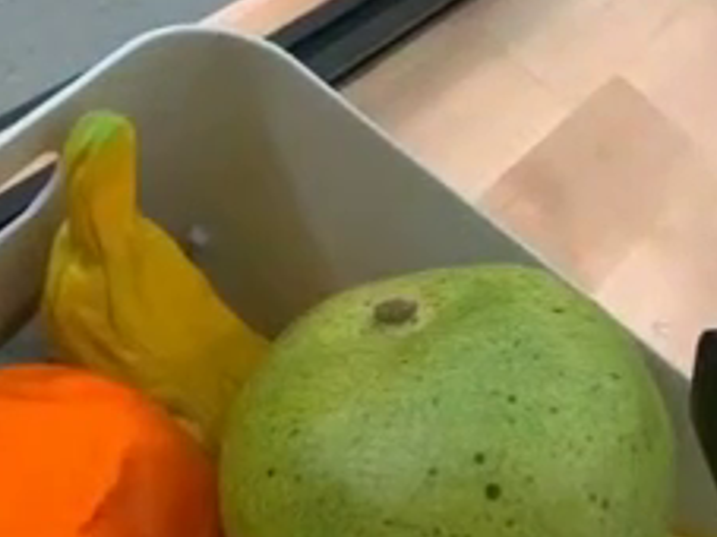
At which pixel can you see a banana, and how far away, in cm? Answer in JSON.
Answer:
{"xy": [134, 292], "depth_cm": 19.4}

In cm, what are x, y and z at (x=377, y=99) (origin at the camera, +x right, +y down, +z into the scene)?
(0.5, -5.3, 31.9)

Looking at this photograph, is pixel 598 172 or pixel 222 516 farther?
pixel 598 172

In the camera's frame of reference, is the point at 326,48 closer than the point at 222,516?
No

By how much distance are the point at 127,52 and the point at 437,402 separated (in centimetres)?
8.6

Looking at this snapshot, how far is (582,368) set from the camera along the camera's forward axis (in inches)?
6.37

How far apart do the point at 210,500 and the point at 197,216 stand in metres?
0.079

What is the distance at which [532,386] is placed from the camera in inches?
6.14

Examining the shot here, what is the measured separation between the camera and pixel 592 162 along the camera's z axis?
0.342m

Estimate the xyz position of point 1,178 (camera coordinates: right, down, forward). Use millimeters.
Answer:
(-62, -15, 171)

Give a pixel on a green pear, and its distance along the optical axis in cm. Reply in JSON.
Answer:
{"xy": [450, 450], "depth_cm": 15.0}

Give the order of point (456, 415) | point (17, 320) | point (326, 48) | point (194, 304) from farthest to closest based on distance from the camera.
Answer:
1. point (326, 48)
2. point (17, 320)
3. point (194, 304)
4. point (456, 415)

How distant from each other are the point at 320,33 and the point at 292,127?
0.343 feet

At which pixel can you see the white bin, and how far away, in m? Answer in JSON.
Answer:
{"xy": [276, 118], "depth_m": 0.207}

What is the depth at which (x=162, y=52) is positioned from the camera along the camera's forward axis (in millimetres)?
191

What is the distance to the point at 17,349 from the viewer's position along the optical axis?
22.9 centimetres

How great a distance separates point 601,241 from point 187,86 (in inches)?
6.56

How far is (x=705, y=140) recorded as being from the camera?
369 mm

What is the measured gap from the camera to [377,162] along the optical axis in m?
0.202

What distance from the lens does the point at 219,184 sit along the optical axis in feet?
0.740
